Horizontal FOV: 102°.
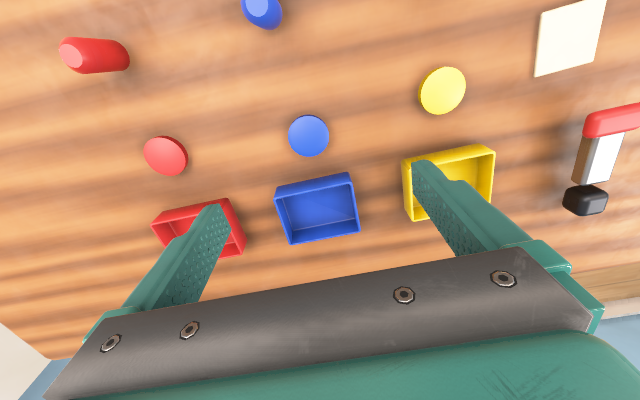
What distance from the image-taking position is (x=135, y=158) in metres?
0.294

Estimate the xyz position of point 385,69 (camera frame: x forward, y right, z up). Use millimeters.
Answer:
(255, 64, 128)

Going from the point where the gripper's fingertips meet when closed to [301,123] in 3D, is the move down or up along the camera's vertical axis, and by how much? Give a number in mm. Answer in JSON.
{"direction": "up", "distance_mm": 78}

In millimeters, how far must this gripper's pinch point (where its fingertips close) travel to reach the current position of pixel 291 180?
163

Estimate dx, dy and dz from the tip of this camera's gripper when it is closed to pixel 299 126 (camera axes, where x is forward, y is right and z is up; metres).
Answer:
(0.118, -0.019, 0.075)

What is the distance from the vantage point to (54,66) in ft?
0.815

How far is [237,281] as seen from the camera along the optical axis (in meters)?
0.391

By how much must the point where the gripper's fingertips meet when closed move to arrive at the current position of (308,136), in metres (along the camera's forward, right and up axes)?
(0.123, -0.010, 0.066)

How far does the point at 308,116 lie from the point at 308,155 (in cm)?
4.2

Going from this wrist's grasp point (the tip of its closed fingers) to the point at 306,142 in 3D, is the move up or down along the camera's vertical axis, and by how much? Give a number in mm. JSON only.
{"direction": "up", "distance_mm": 60}

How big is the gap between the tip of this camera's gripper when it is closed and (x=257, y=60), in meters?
0.173

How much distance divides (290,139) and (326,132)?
0.039 meters

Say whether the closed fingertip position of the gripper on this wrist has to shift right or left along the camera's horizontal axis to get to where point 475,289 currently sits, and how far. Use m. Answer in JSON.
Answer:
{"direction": "right", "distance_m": 0.035}

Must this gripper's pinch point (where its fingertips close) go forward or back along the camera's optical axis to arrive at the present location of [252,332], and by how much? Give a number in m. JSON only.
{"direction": "back", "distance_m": 0.095}

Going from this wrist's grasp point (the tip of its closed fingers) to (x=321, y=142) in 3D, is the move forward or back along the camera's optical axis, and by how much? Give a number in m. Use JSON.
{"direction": "forward", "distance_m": 0.127}

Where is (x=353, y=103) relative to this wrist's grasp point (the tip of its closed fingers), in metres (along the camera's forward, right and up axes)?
(0.118, 0.037, 0.099)

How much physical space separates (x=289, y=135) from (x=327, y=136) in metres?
0.040

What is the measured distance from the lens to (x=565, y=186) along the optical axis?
1.060 ft

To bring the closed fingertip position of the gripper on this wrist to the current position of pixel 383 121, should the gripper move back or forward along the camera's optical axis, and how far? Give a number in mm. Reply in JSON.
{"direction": "forward", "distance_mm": 127}

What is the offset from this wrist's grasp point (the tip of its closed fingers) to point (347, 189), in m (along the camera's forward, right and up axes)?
(0.163, 0.036, 0.011)
